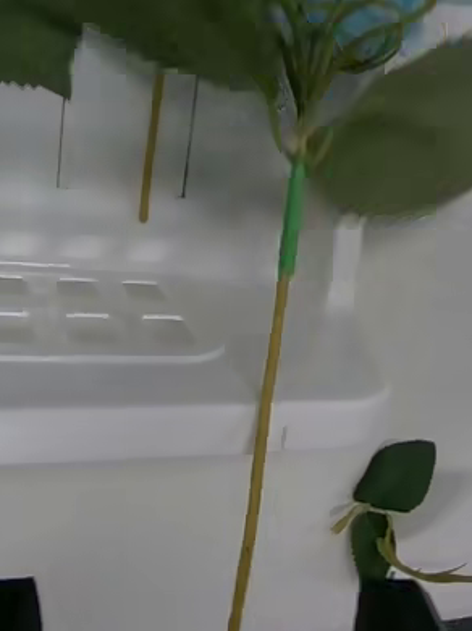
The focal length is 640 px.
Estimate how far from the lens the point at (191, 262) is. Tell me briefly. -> That's 265 mm.
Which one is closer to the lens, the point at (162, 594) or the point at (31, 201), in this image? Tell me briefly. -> The point at (31, 201).
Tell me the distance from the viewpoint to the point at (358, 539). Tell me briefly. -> Maybe 353 mm.
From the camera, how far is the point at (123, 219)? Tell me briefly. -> The point at (123, 219) sits about 254 mm away.
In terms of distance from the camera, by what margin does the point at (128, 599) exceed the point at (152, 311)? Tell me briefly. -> Something like 100 mm.
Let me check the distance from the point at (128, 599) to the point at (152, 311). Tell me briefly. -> Approximately 176 mm.
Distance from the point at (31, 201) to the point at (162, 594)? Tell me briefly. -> 208 mm or so.
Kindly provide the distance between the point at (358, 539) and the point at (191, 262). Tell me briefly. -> About 188 mm.
